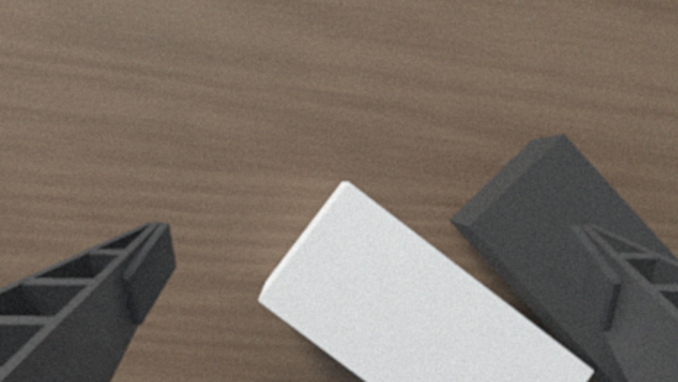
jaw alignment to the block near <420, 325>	right 1.4 centimetres / down 2.6 centimetres
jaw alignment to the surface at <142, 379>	left 6.3 centimetres / down 5.2 centimetres
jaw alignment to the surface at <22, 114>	left 9.8 centimetres / up 1.8 centimetres
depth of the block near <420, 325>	12.8 centimetres
